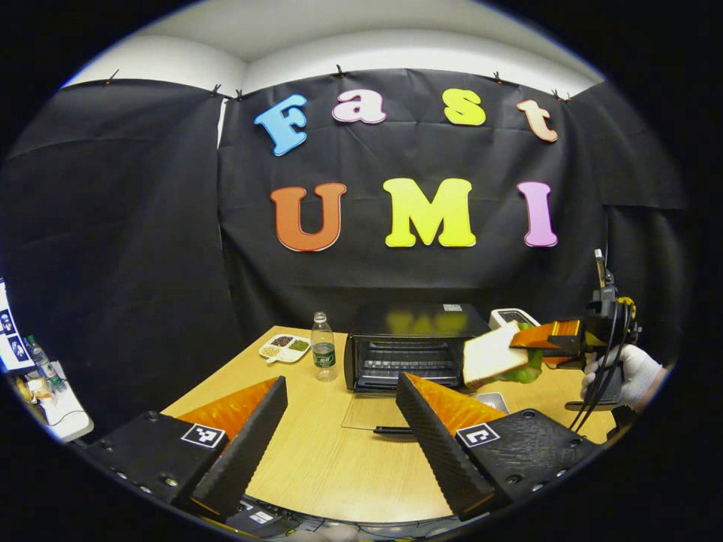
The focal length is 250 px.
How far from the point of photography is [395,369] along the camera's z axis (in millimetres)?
549

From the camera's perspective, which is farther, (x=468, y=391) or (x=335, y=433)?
(x=468, y=391)

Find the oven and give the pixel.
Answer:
(419, 346)

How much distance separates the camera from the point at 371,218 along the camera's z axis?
2.747 feet

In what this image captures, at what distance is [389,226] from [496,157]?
541 mm

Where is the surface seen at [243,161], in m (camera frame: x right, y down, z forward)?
(-0.483, -0.529, 0.823)

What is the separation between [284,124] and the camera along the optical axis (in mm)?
780

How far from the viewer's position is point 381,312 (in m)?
0.592

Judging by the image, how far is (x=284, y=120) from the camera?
774 mm

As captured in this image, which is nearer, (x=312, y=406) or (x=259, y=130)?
(x=312, y=406)

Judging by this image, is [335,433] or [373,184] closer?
[335,433]

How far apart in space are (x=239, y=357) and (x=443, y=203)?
0.900m

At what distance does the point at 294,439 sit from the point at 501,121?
1334 millimetres

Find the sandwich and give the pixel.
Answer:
[495, 352]

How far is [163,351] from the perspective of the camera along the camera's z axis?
0.587 m

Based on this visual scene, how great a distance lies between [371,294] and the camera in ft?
2.900

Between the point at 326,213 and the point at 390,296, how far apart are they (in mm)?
420

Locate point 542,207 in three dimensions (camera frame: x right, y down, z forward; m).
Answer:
(0.710, -0.284, 0.709)

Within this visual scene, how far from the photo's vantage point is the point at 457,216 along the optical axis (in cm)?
79.4
